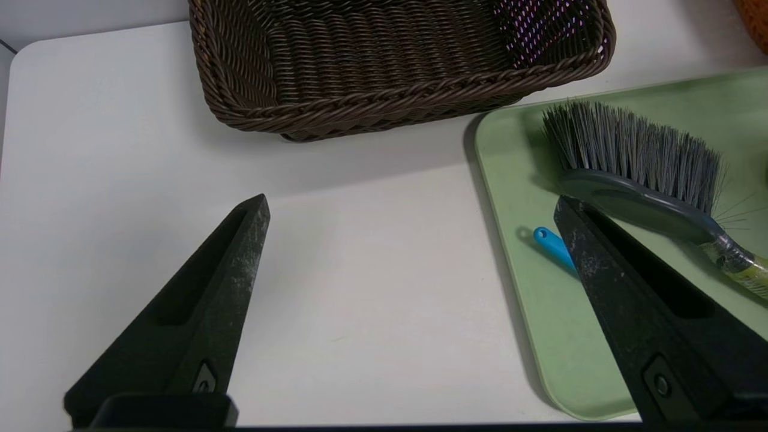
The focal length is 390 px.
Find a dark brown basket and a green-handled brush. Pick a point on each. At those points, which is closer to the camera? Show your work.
Dark brown basket: at (321, 68), depth ~ 37.3 cm
Green-handled brush: at (641, 168), depth ~ 30.8 cm
Depths: 30.8 < 37.3
Answer: green-handled brush
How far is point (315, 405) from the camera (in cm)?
29.6
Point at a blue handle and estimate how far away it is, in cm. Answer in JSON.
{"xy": [548, 239], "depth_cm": 31.5}
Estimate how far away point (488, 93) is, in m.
0.27
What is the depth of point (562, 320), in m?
0.32
